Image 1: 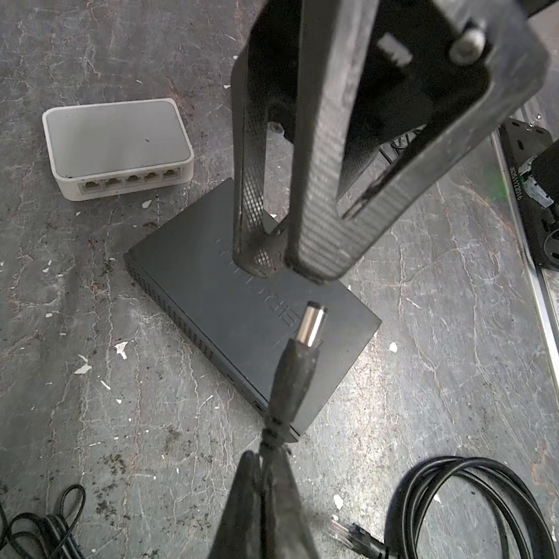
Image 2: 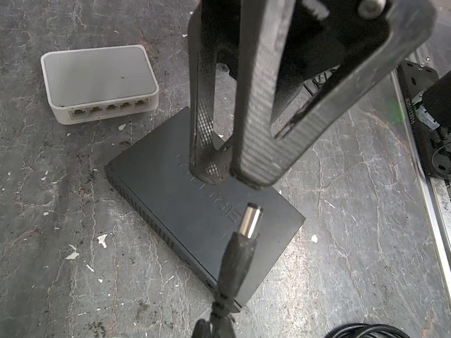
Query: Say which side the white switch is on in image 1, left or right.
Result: left
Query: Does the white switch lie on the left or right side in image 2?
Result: left
